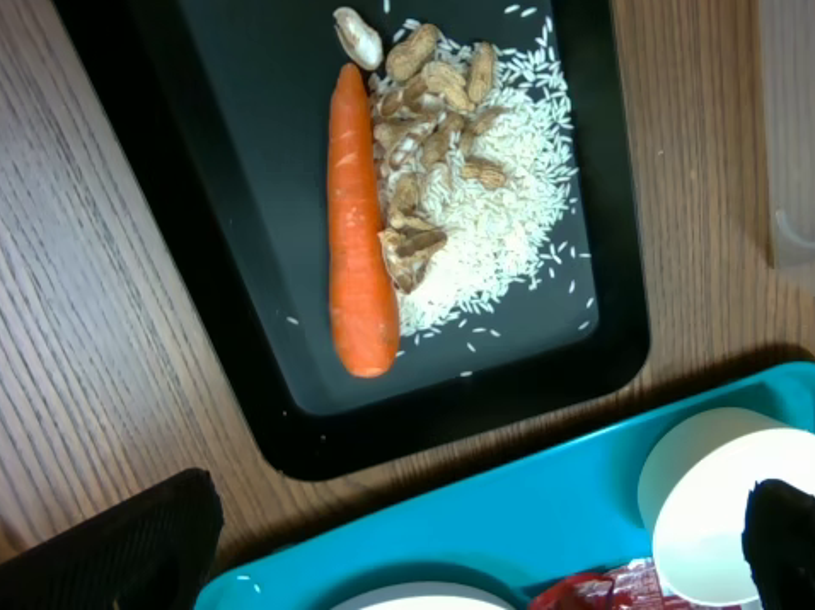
**which is closer to the gripper fingertips, the carrot or the black tray at column 212, row 67? Answer in JSON.**
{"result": "carrot"}

**Straight-line distance from the fingertips of the gripper to the teal tray at column 529, row 523: greater than 63 cm? Answer in JSON.**
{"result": false}

